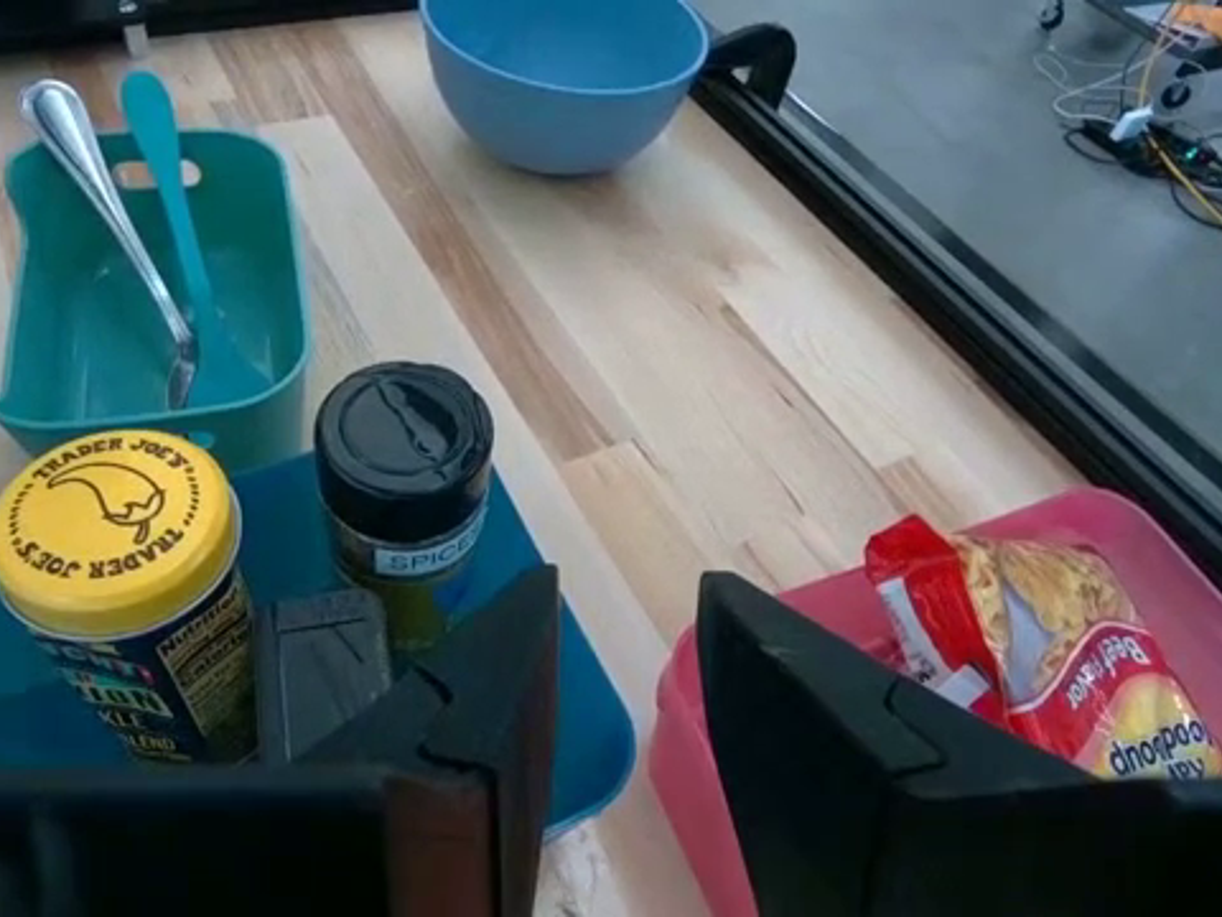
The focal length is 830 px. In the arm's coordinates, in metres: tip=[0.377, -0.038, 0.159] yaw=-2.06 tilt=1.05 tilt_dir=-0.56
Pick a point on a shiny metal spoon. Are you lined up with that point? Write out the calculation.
Shiny metal spoon: at (100, 189)
Spot straight below the gripper: (517, 895)
Offset right in the image ≈ -0.177 m
Offset up in the image ≈ 0.232 m
Image right, in the arm's axes = (cos(yaw), sin(yaw)) = (cos(-2.06), sin(-2.06)) = (-0.470, -0.883)
Image up, in the arm's axes = (-sin(yaw), cos(yaw)) = (0.883, -0.470)
Move = offset right × image right + offset up × image up = -0.177 × (-0.470, -0.883) + 0.232 × (0.883, -0.470) = (0.288, 0.047) m
Target = tip + move = (0.377, -0.038) + (0.288, 0.047) = (0.665, 0.009) m
Length of the move = √(0.288² + 0.047²) = 0.292 m
Lined up (within 0.02 m)? 0.292 ≥ 0.02, so no
